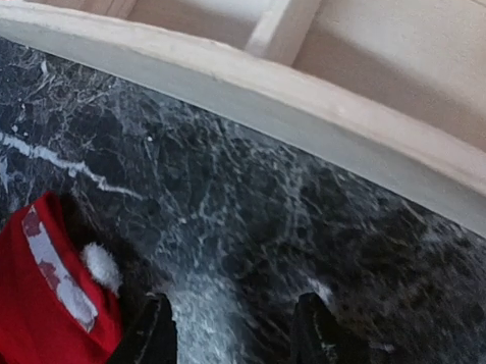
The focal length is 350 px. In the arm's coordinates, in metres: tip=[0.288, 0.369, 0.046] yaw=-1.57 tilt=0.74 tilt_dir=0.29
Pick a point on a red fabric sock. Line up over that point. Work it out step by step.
Red fabric sock: pixel (43, 325)
Spot straight below the gripper: (260, 289)
Gap right in the image ≈ -0.076 m
Gap up in the image ≈ -0.017 m
Image right, in the arm's axes = (cos(yaw), sin(yaw)) = (cos(-1.57), sin(-1.57)) = (0.001, -1.000)
Image up, in the arm's axes = (-sin(yaw), cos(yaw)) = (1.000, 0.001)
Move = gap right × image right + gap up × image up = -0.076 × (0.001, -1.000) + (-0.017) × (1.000, 0.001) = (-0.017, 0.076) m
Goal = tip + move = (0.288, 0.369) + (-0.017, 0.076) = (0.271, 0.445) m
Distance to move = √((-0.017)² + 0.076²) = 0.078 m
Lined up already (within 0.02 m)? 0.078 ≥ 0.02, so no
